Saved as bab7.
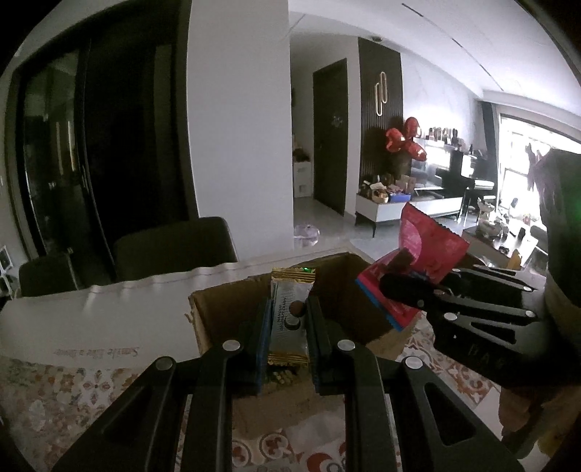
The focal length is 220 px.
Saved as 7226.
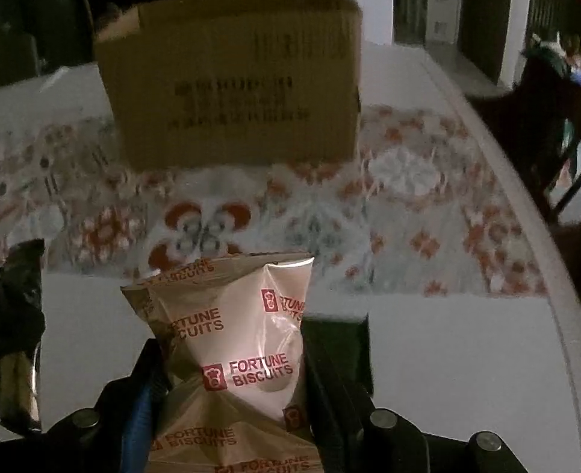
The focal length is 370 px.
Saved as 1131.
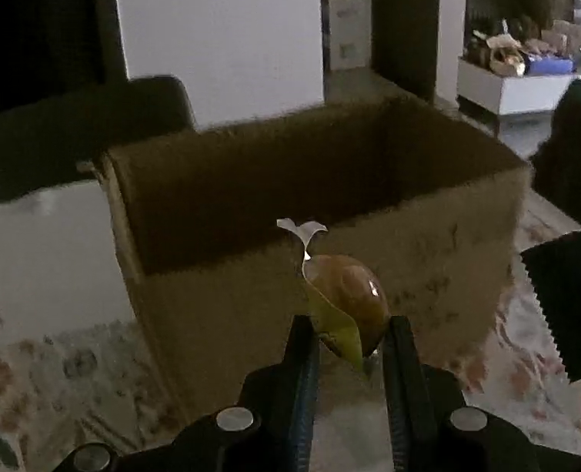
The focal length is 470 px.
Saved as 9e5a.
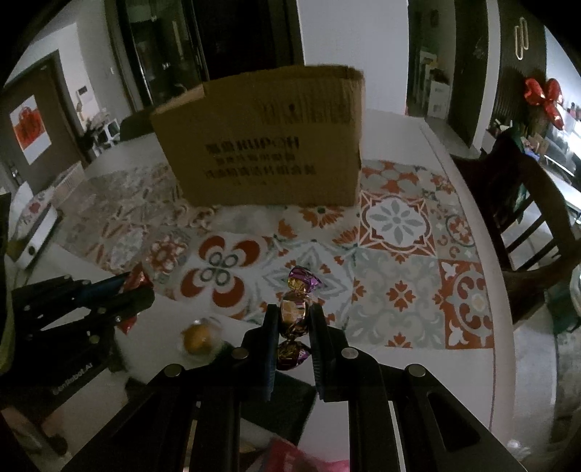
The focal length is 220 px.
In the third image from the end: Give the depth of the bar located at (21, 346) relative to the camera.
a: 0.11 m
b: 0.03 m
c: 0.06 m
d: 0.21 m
a
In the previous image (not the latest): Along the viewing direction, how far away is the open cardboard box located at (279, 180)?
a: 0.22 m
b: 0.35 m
b
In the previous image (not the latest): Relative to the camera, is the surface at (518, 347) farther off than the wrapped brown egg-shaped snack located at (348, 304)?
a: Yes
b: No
a
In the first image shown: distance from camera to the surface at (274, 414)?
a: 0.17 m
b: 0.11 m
a
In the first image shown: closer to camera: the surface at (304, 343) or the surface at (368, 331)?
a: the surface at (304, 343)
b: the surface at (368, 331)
a
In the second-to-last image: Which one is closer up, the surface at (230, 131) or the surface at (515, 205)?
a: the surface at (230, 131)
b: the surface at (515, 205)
b
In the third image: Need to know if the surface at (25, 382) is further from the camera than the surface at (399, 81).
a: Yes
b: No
b
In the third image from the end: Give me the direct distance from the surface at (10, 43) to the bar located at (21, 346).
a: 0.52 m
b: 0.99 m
b
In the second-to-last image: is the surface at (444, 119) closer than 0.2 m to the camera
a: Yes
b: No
b
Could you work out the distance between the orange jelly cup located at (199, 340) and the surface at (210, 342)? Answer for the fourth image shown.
0.01 m
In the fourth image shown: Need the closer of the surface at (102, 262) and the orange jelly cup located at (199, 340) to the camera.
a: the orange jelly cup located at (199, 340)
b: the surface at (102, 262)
a
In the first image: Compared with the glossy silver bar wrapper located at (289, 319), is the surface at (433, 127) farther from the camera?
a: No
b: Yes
b
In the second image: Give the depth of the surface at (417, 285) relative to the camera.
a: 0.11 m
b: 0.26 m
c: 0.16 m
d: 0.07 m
b
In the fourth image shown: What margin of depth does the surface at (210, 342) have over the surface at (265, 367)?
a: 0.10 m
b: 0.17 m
a
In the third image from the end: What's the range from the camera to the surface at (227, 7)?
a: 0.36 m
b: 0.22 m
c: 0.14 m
a
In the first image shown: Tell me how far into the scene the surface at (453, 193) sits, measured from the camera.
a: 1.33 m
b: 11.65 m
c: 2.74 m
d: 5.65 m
c
